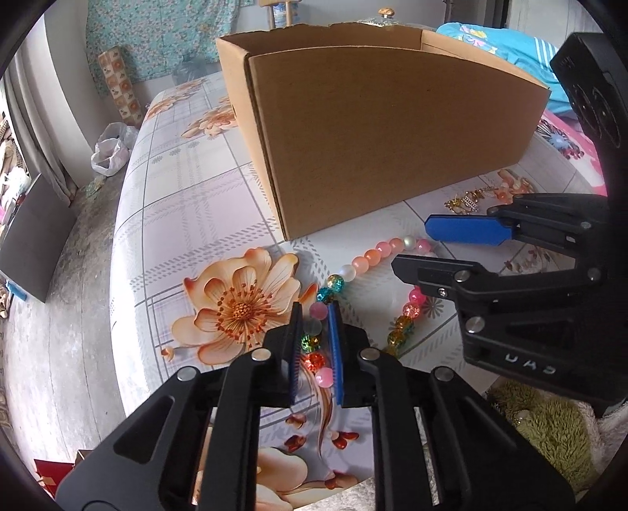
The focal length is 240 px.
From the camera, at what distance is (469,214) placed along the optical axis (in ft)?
0.569

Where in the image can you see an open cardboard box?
(377, 130)

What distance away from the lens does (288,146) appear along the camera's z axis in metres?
0.124

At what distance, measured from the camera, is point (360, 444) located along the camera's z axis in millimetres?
94

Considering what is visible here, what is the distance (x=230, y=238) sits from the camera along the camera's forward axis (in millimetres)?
165

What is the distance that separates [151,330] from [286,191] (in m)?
0.128

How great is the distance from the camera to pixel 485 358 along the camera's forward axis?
0.069 metres

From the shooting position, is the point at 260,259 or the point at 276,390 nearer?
the point at 276,390

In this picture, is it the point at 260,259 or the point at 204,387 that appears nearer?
the point at 204,387

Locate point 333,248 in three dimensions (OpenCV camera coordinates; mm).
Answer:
(12, -1, 160)

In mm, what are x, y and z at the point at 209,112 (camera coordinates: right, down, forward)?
(-164, -210, 299)

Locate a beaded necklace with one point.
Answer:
(365, 261)

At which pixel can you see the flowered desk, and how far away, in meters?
(185, 204), 0.186 meters

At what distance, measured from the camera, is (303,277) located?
5.85 inches

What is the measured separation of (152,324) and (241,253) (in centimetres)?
8.1

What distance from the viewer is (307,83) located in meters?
0.098

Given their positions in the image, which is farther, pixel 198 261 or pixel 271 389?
pixel 198 261

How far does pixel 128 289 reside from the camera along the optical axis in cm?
14.2

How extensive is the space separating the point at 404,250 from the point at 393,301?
38 millimetres

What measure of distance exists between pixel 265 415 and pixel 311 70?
0.574ft
